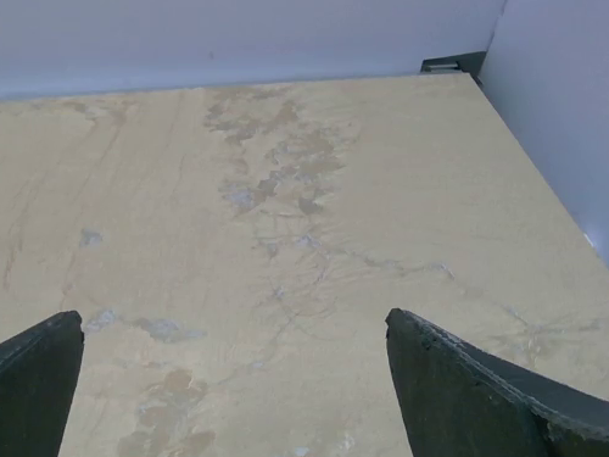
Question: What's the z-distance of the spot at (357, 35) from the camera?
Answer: From the viewpoint of this photo, the spot at (357, 35) is 51.6 cm away.

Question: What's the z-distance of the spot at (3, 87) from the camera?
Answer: From the viewpoint of this photo, the spot at (3, 87) is 46.8 cm away.

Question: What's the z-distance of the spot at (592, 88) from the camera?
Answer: From the viewpoint of this photo, the spot at (592, 88) is 41.0 cm away.

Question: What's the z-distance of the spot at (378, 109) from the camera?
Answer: From the viewpoint of this photo, the spot at (378, 109) is 47.4 cm away.

